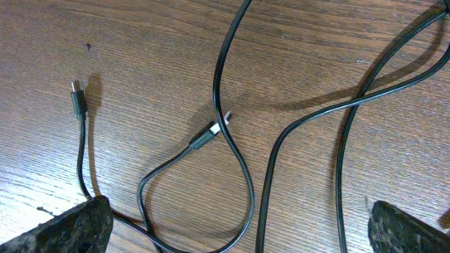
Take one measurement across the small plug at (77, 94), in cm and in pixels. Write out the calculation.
Actual size ≈ 3.0 cm
Edges: (75, 80), (82, 119)
Size in the image = sqrt((82 - 75)^2 + (119 - 80)^2) = 40 px
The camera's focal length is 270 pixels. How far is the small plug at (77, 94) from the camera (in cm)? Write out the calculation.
Depth = focal length * actual size / size in the image = 270 * 3.0 / 40 = 20.2 cm
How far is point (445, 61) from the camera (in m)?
0.14
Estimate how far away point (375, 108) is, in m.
0.15
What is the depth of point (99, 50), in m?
0.19
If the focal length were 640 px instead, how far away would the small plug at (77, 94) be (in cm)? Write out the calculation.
Depth = focal length * actual size / size in the image = 640 * 3.0 / 40 = 48.0 cm
